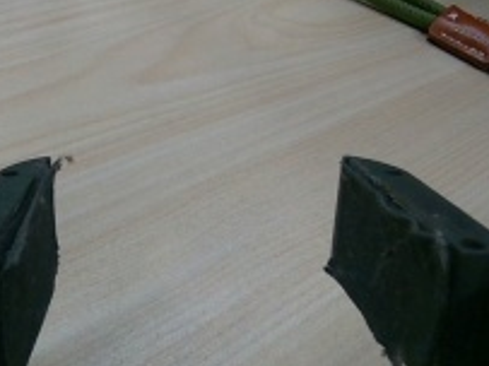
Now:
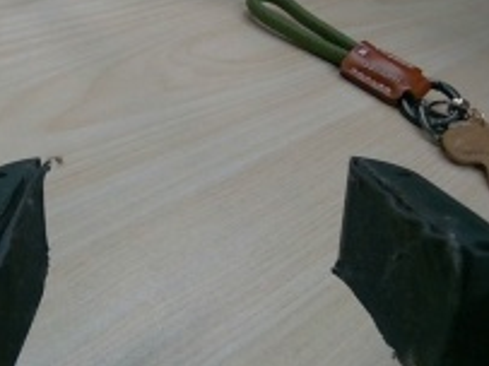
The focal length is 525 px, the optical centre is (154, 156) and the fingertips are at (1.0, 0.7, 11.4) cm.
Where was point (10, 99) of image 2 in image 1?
[98, 53]
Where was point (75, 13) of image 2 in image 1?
out of view
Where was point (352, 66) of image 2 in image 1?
[441, 30]
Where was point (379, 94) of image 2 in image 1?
[470, 59]
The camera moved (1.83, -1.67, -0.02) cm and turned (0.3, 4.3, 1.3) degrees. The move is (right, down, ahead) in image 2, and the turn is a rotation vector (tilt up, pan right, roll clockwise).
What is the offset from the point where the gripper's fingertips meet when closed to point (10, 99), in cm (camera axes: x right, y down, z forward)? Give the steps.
Match in image 1: (98, 53)
Lens distortion: small
Without the rotation = (98, 53) rotated by (-0.3, -4.3, -1.3) degrees = (56, 56)
Disparity in x = 56 - 10 = 46 px
Pixels from centre = 56 - 154 = -98 px
Depth = (focal length * move right - pixels from centre * move ahead) / disparity = (525 * 1.83 - (-98) * (-0.02)) / 46 = (960.75 - 1.96) / 46 = 958.79 / 46 = 20.8 cm
Right of the camera = (x - centre x) * depth / focal length = (10 - 154) * 20.8 / 525 = -5.7 cm
Down from the camera = (y - centre y) * depth / focal length = (99 - 156) * 20.8 / 525 = -2.3 cm
From the fingertips = (right, down, depth) - fingertips = (-5.7, -2.3, 20.8) - (1.0, 0.7, 11.4) = (-6.7, -3.0, 9.4) cm
Between the fingers? no
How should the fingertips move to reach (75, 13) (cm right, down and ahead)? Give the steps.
Match in image 1: out of view, so can't triangulate
Estimated depth ≈ 26.1 cm
Right of the camera = (x - centre x) * depth / focal length = (75 - 154) * 26.1 / 525 = -3.9 cm
Down from the camera = (y - centre y) * depth / focal length = (13 - 156) * 26.1 / 525 = -7.1 cm
From the fingertips = (right, down, depth) - fingertips = (-3.9, -7.1, 26.1) - (1.0, 0.7, 11.4) = (-4.9, -7.8, 14.7) cm
Between the fingers? no
